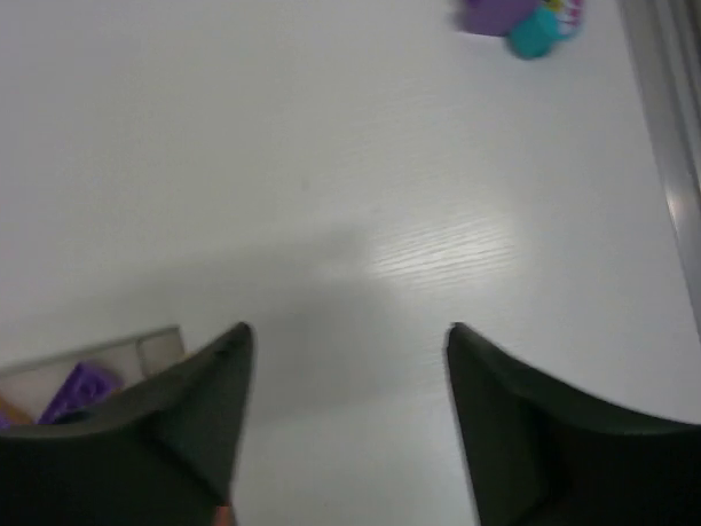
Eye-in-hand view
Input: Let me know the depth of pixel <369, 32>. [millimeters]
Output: Roughly 345 millimeters from the viewpoint.
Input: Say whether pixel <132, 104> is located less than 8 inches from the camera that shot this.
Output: No.
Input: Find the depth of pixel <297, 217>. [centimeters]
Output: I'd say 34.4 centimeters.
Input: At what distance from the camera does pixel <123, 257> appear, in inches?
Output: Roughly 13.5 inches.
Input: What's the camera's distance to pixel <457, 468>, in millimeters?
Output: It's roughly 344 millimeters from the lens.
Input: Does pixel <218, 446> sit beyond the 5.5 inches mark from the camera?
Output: No.
